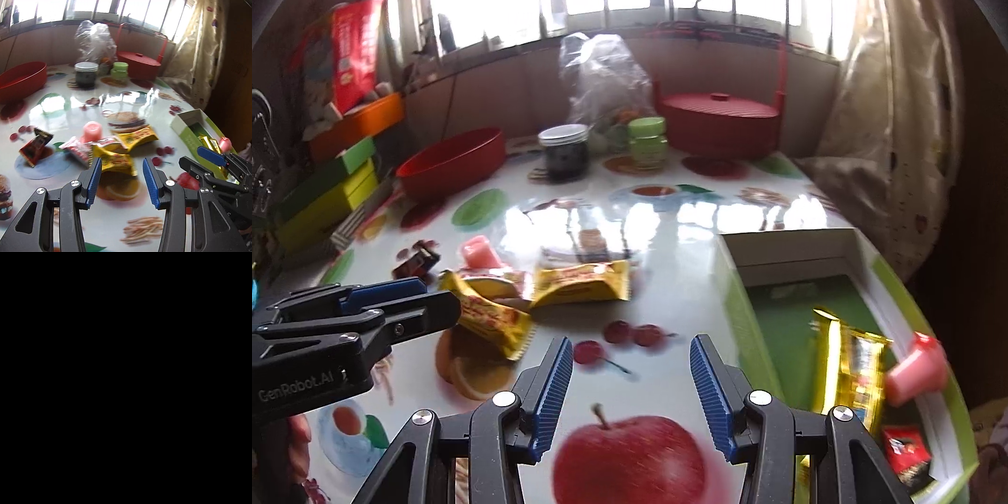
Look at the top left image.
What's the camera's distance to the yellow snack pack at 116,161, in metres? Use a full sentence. The range from the camera to the yellow snack pack at 116,161 is 0.156 metres.
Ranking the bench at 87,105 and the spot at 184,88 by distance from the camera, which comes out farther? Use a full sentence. Checking the bench at 87,105 against the spot at 184,88, the farther from the camera turns out to be the spot at 184,88.
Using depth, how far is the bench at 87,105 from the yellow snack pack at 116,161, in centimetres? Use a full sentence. The distance separating the bench at 87,105 and the yellow snack pack at 116,161 is roughly 17.1 centimetres.
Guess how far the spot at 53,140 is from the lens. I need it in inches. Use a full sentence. The spot at 53,140 sits 7.2 inches from the camera.
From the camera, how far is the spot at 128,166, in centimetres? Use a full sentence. Relative to the camera, the spot at 128,166 sits at a depth of 17.1 centimetres.
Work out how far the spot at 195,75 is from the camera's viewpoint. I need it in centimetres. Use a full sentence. The distance between the lens and the spot at 195,75 is 60.7 centimetres.
